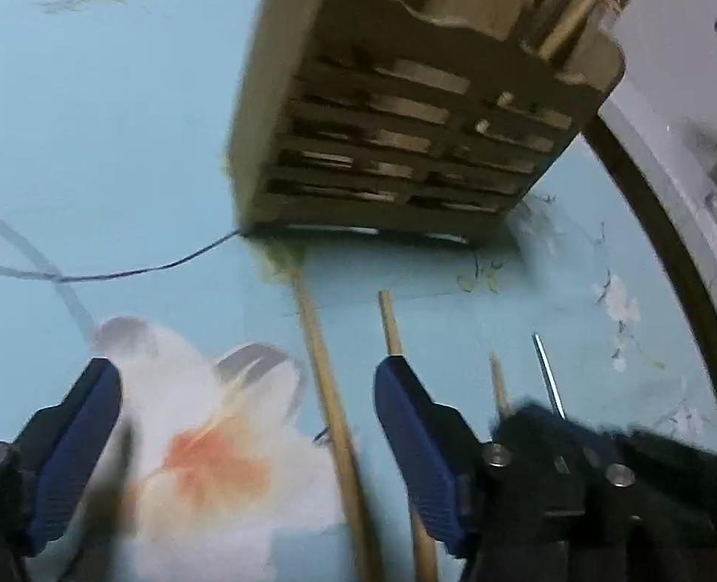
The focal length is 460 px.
measured depth of pixel (114, 460): 123 mm
farther of pixel (319, 393) and pixel (622, 263): Pixel (622, 263)
depth to pixel (194, 306): 164 mm
camera-to-pixel (582, 350) distance: 258 mm
pixel (6, 42) camera range: 184 mm
pixel (272, 35) distance from lens: 145 mm
